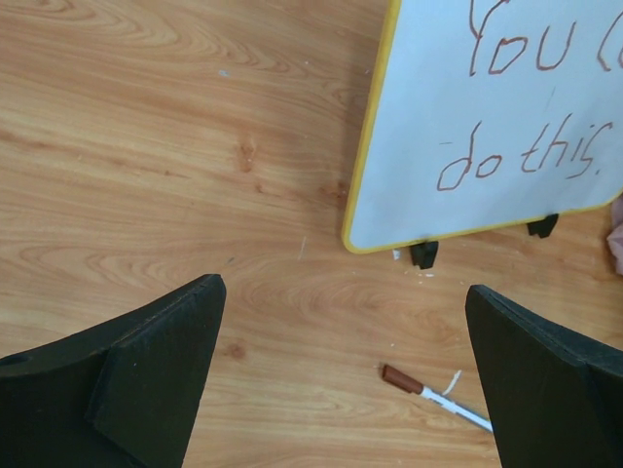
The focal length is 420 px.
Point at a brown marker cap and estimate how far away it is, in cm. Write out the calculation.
Pixel: (393, 375)
Edges: (382, 370), (422, 391)
Size in pixels = sqrt((422 - 382)^2 + (391 - 370)^2) = 45 px
True size ≈ 4.3 cm
Distance = focal length * true size / size in pixels = 420 * 4.3 / 45 = 40.1 cm
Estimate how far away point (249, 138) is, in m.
0.379
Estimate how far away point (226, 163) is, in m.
0.369
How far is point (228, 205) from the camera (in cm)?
36.3
